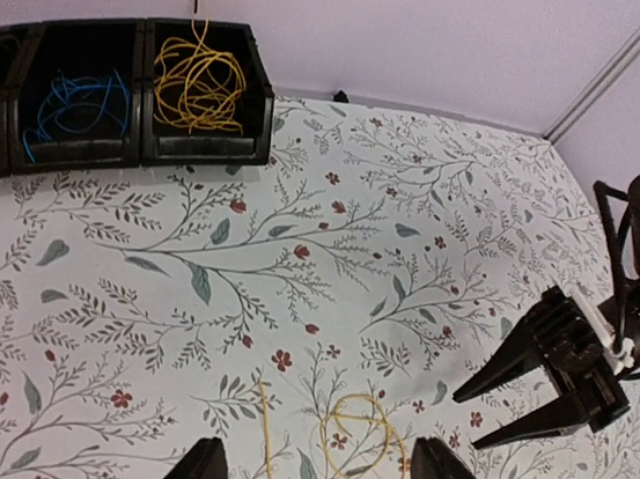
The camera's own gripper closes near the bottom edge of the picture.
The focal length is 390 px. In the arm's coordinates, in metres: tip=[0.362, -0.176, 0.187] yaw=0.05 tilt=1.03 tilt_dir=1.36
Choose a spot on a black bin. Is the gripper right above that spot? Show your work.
Black bin: pixel (75, 105)
Spot straight below the gripper: (214, 458)
Gap right in the picture ≈ -0.198 m
Gap up in the picture ≈ 0.315 m
Picture right, in the arm's axes = (cos(yaw), sin(yaw)) = (cos(0.05), sin(0.05)) = (0.999, 0.050)
Picture up, in the arm's axes = (-sin(yaw), cos(yaw)) = (-0.050, 0.999)
Move = gap right * picture right + gap up * picture up = -0.198 * (0.999, 0.050) + 0.315 * (-0.050, 0.999) = (-0.214, 0.305) m
Target = tip + move = (0.362, -0.176) + (-0.214, 0.305) = (0.148, 0.129) m
Distance to move = sqrt((-0.214)^2 + 0.305^2) = 0.373 m
Lined up (within 0.02 m)? 0.373 >= 0.02, so no
